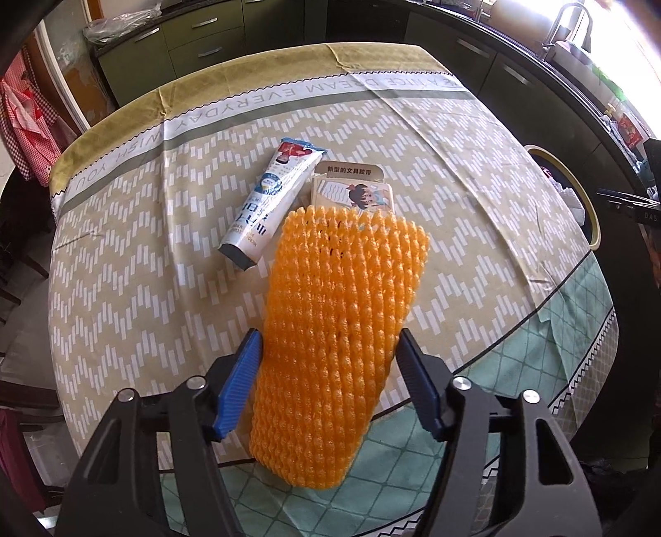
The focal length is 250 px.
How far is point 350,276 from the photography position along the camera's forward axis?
0.342ft

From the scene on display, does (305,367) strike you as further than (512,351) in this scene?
No

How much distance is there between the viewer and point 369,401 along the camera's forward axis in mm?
96

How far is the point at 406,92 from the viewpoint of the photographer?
25.1 centimetres

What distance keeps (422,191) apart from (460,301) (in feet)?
0.296

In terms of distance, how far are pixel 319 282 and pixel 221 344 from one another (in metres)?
0.076

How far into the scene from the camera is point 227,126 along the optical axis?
0.682ft

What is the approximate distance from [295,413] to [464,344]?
0.113 meters

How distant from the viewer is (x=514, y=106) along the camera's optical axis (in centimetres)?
48.8

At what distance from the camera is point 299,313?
105 mm

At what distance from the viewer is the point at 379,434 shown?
4.78 inches

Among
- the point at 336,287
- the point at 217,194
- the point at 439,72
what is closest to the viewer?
the point at 336,287

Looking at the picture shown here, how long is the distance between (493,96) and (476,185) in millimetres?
695

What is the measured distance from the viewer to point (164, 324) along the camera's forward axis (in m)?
0.138

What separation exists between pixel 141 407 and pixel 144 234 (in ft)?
0.491

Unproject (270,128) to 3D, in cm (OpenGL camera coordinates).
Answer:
(-5.4, 13.2, -20.7)

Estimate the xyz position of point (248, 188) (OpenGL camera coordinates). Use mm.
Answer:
(-60, 62, -179)

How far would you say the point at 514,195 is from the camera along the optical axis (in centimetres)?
19.8

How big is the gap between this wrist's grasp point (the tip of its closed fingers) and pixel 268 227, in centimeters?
6.9

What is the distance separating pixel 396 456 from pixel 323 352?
3.45 inches

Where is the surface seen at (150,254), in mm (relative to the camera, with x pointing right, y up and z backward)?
(-132, 12, -155)

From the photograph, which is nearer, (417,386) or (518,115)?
(417,386)

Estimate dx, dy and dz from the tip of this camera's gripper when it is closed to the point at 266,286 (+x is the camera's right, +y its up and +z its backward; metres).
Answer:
(-0.037, 0.025, -0.021)

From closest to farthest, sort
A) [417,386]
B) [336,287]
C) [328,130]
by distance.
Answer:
[417,386] < [336,287] < [328,130]

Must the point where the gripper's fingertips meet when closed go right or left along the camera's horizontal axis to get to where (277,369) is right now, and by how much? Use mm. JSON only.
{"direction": "left", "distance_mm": 22}

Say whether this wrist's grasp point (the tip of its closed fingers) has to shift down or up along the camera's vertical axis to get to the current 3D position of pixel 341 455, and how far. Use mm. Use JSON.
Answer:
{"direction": "down", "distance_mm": 47}
